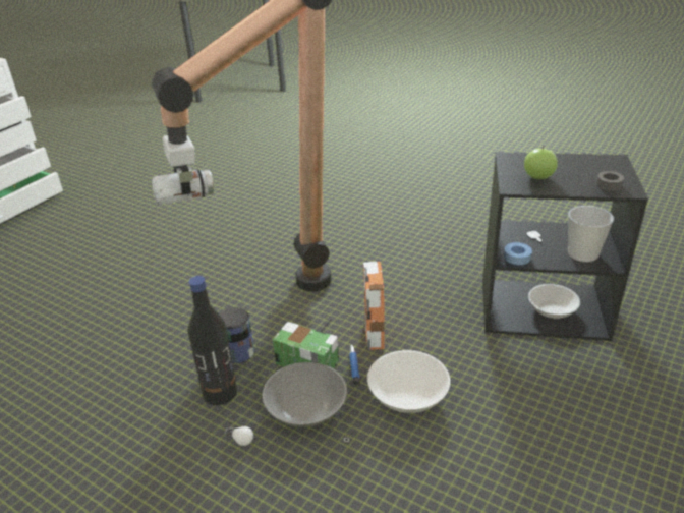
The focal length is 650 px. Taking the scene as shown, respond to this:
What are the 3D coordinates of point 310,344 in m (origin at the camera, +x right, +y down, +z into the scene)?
(-0.068, 0.191, 1.402)

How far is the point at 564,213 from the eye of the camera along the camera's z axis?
195.4 cm

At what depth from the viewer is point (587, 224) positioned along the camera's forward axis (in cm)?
144.4

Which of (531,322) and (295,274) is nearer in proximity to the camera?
(531,322)

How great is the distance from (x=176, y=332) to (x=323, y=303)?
368 millimetres

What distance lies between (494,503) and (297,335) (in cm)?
52.9

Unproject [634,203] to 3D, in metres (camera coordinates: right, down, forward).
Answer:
(0.594, -0.108, 1.335)

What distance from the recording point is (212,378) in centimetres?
131.9

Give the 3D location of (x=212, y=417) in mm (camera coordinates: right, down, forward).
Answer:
(-270, 335, 1337)

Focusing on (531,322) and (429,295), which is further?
(429,295)

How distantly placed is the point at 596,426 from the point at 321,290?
726 millimetres

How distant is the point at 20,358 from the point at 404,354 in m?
0.90

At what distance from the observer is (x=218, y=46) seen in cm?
128.4

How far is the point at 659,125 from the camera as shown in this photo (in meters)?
2.44

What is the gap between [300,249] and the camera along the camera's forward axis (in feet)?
5.34

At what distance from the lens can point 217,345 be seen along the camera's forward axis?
4.199ft

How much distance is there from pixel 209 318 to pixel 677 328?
106.2 cm

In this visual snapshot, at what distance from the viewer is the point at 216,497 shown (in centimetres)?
117.9

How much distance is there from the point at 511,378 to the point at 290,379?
0.47 m

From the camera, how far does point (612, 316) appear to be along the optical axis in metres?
1.46
